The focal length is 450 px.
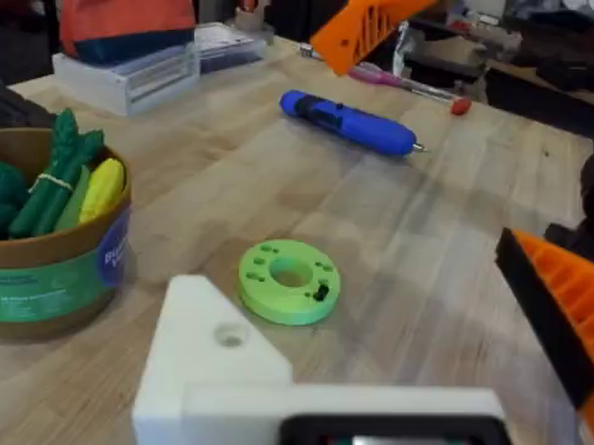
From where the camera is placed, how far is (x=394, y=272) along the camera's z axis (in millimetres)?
439

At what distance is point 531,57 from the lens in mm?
1526

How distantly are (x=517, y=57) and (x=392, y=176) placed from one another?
121.2 centimetres

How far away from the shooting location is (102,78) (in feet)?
1.862

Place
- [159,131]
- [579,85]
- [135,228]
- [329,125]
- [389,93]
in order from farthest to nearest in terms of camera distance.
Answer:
[579,85]
[389,93]
[329,125]
[159,131]
[135,228]

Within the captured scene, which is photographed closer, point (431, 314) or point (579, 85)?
point (431, 314)

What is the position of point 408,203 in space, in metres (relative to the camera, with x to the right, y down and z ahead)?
(0.135, -0.023, 0.546)

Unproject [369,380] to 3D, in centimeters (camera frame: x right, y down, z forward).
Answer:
(5.4, 11.7, 33.4)

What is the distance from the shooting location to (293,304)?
35.7 centimetres

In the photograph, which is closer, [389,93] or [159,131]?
[159,131]

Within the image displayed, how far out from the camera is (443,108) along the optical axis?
2.737ft

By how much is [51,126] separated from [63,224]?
180 millimetres

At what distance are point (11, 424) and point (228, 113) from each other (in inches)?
19.24

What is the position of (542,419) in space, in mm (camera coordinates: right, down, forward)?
(181, 146, 334)

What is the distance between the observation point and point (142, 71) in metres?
0.600

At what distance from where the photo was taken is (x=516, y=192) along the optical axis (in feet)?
2.030

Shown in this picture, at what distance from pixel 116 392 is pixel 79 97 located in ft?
1.471

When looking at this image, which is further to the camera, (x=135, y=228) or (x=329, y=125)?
(x=329, y=125)

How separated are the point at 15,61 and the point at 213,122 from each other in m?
2.666

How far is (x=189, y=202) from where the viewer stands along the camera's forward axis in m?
0.469

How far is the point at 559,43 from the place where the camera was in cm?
157.7

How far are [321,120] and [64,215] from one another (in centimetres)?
42.5

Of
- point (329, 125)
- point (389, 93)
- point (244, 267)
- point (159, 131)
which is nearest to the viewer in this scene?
point (244, 267)
